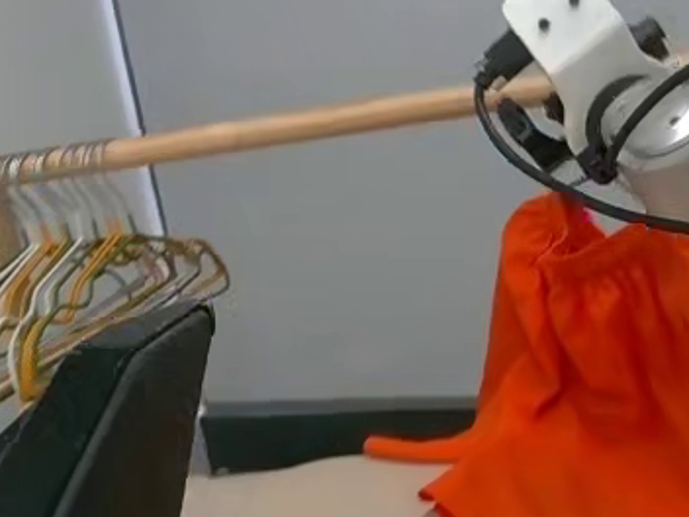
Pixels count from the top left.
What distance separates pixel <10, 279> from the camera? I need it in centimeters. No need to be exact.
69 cm
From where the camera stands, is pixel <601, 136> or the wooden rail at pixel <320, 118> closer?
pixel <601, 136>
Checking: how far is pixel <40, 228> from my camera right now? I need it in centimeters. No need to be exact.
72 cm
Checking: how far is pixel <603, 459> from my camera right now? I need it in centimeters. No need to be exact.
57 cm
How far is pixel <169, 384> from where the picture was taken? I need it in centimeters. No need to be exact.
9 cm
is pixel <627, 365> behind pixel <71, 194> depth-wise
no
